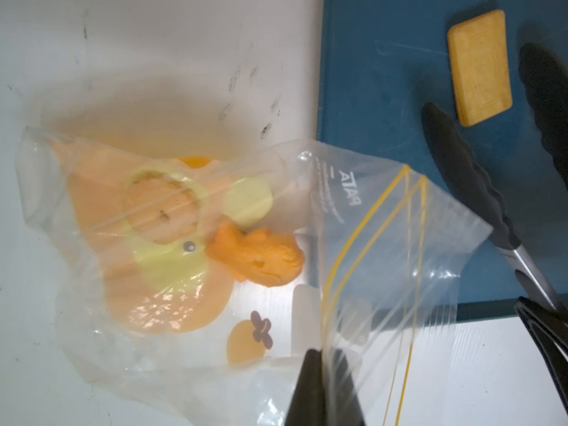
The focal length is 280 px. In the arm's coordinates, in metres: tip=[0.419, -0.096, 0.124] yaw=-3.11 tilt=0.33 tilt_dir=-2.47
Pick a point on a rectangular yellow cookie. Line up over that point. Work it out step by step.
Rectangular yellow cookie: pixel (476, 38)
Going straight down, the gripper lands at: (292, 261)
Offset right in the image ≈ 0.114 m
Offset up in the image ≈ 0.117 m
Image right, in the arm's axes = (cos(yaw), sin(yaw)) = (cos(-3.11), sin(-3.11)) = (-1.000, -0.032)
Image up, in the arm's axes = (-sin(yaw), cos(yaw)) = (0.032, -1.000)
Move = offset right × image right + offset up × image up = 0.114 × (-1.000, -0.032) + 0.117 × (0.032, -1.000) = (-0.110, -0.121) m
Goal = tip + move = (0.419, -0.096) + (-0.110, -0.121) = (0.309, -0.217) m
Length of the move = √((-0.110)² + (-0.121)²) = 0.164 m
Lined up already (within 0.02 m)? 0.164 ≥ 0.02, so no
